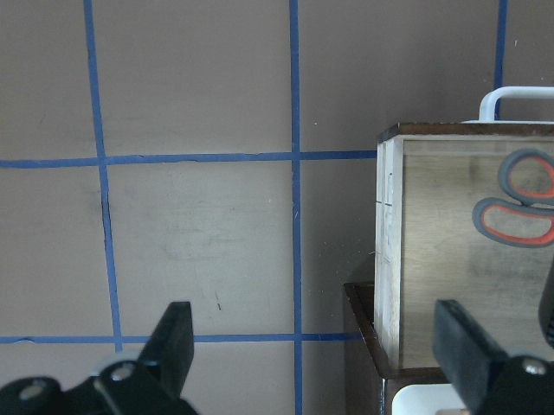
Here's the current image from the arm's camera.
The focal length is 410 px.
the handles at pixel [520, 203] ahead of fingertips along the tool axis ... 222mm
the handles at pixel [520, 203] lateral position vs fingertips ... right: 202mm
